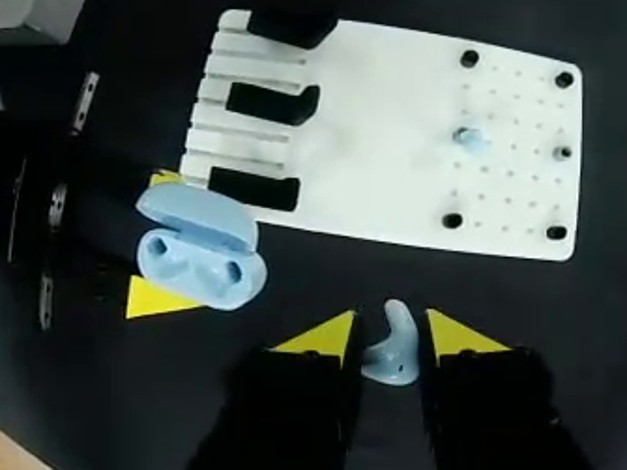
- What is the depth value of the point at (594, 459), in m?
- Approx. 0.249m
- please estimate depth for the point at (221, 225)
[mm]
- Approx. 135mm
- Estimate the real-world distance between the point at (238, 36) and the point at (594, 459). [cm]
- Approx. 47.2cm
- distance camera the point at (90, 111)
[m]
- Approx. 0.303m
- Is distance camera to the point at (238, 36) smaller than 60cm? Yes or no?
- Yes
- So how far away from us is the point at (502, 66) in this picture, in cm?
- Approx. 25.0cm
